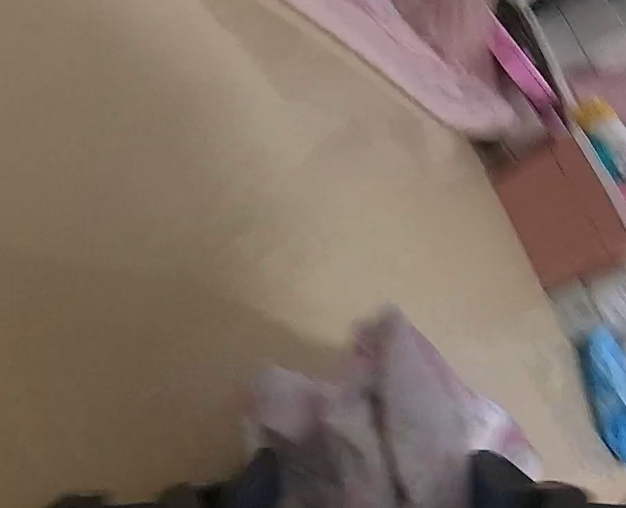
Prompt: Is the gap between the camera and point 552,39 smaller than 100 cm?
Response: yes

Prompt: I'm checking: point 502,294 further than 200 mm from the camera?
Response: yes

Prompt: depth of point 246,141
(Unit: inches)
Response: 10.4 in

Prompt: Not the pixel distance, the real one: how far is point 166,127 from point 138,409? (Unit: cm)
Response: 12.9 cm

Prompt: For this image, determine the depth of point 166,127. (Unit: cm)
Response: 22.2 cm

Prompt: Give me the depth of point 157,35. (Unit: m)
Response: 0.257 m

